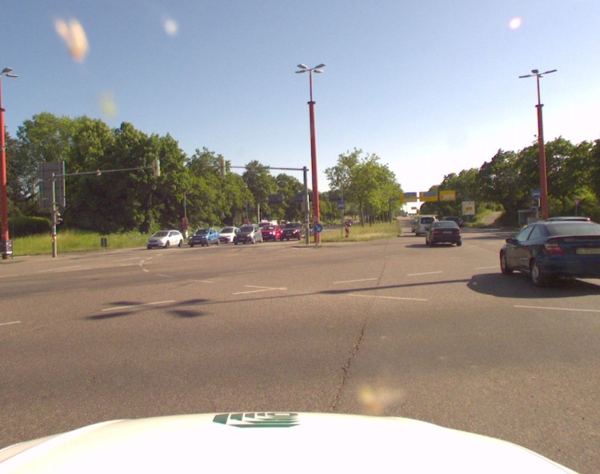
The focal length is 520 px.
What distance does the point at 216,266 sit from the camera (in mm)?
18171

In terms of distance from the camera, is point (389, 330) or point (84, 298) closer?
point (389, 330)

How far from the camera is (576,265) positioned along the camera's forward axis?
35.0 feet

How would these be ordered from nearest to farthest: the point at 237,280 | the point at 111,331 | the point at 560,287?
the point at 111,331, the point at 560,287, the point at 237,280

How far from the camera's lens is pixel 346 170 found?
7244cm

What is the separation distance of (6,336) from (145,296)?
3.79 m

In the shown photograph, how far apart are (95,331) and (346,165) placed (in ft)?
213

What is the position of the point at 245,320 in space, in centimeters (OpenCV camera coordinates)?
(-88, 125, 795)

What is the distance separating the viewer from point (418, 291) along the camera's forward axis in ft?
36.4

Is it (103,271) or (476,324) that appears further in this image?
(103,271)

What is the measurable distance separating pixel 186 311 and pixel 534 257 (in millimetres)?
7740

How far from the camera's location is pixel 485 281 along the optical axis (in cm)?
1278

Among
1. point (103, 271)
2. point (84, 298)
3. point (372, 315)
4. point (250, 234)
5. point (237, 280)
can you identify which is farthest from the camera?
point (250, 234)

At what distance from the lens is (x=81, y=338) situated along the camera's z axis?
22.1ft

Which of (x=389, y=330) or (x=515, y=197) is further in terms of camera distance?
(x=515, y=197)

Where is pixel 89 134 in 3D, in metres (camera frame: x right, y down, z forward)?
(-30.51, -14.40, 71.02)

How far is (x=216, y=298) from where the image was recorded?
10.2 m

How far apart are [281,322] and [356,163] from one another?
66.4 m

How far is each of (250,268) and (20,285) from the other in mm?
7047

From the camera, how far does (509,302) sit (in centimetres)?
951

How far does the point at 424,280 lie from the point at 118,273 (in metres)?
9.68

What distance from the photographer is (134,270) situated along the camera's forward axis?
17.8 m

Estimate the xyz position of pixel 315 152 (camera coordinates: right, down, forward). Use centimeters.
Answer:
(86, -606, 3766)
